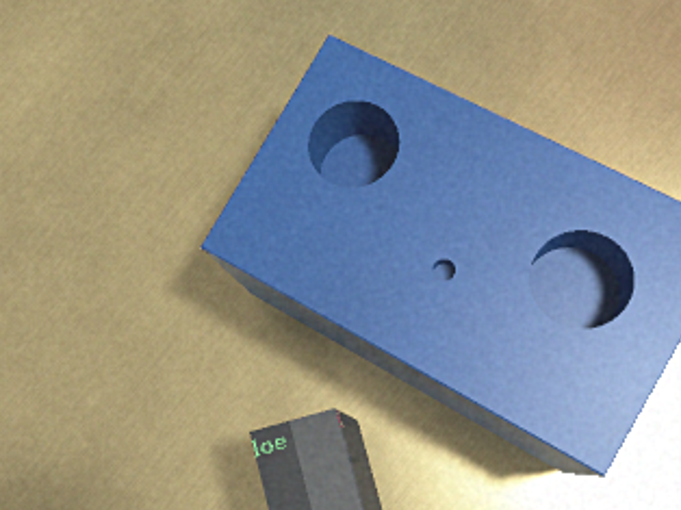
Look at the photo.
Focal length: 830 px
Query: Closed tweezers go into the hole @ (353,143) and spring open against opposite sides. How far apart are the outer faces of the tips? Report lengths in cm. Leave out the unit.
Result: 2.3
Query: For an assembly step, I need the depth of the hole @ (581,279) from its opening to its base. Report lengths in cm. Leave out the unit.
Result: 1.6
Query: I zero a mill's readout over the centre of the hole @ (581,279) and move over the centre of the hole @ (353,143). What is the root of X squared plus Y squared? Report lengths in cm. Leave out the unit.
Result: 6.4
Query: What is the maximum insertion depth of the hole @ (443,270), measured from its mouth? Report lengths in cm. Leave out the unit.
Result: 0.5
